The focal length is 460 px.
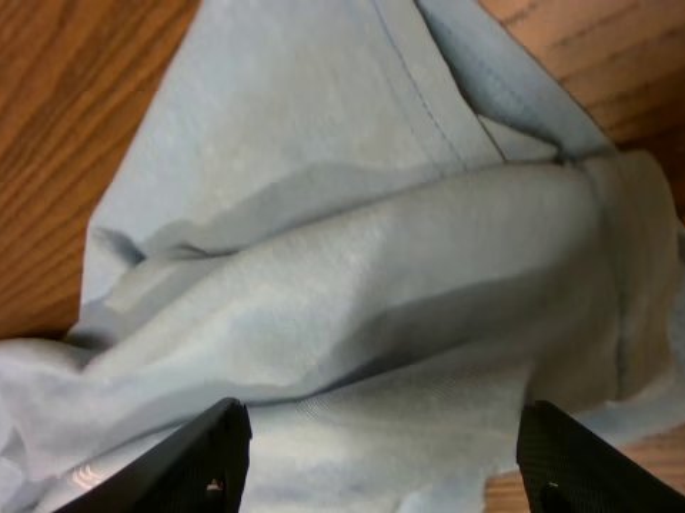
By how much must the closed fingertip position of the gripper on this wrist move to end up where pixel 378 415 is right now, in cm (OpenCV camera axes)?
(0.2, 1.1, 3.7)

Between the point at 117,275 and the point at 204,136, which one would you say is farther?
the point at 117,275

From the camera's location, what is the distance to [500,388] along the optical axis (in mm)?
112

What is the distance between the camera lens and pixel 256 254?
147 millimetres

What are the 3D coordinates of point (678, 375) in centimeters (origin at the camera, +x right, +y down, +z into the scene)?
(8.2, 2.9, 10.5)

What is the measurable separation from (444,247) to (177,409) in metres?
0.148

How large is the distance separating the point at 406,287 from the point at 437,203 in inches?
1.04

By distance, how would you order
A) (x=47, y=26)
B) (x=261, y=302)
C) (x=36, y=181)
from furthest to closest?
(x=36, y=181) > (x=47, y=26) > (x=261, y=302)

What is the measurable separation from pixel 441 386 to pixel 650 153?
7.7 cm

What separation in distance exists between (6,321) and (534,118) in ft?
1.016

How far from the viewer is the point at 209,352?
0.174 metres

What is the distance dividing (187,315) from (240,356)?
2.4 centimetres

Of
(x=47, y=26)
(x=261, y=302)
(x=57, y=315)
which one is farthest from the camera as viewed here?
(x=57, y=315)

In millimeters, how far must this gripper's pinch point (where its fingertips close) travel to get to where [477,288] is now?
44

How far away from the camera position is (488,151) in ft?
0.357

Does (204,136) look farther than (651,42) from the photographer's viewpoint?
Yes

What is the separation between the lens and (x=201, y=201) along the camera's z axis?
0.559ft

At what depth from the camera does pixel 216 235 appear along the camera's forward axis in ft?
0.562

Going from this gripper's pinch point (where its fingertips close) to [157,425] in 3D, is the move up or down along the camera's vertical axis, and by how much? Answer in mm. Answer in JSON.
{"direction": "down", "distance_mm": 43}

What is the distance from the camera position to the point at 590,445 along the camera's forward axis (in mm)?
68

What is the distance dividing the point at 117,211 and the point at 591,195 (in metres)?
0.173

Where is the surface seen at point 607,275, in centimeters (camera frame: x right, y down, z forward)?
(6.1, 0.4, 10.1)

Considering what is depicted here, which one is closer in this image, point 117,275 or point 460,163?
point 460,163

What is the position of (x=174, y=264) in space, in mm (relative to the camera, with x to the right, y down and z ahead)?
(-62, 3, 178)

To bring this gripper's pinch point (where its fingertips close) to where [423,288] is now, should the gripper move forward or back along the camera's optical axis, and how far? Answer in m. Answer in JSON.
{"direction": "forward", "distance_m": 0.031}

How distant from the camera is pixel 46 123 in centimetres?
20.4

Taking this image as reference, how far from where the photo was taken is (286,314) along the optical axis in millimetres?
148
